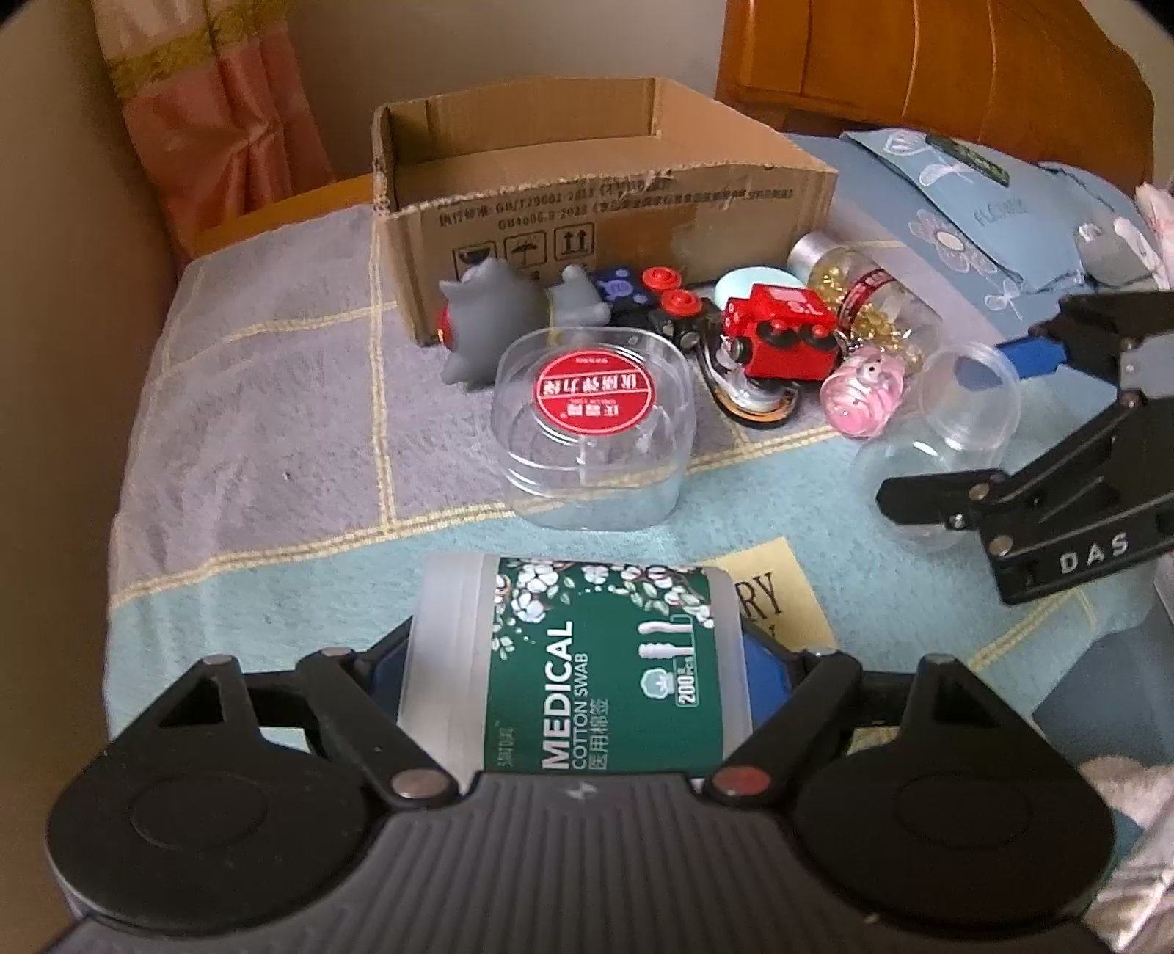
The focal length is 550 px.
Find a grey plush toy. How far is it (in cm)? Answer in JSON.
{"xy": [495, 306], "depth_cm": 21.8}
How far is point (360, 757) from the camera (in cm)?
6.3
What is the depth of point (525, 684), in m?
0.116
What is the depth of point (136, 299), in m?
0.474
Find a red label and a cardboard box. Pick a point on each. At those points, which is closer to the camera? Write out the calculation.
Red label: pixel (593, 392), depth ≈ 19.6 cm
Cardboard box: pixel (633, 207), depth ≈ 23.9 cm
Compare the depths: 19.6 < 23.9
Answer: red label
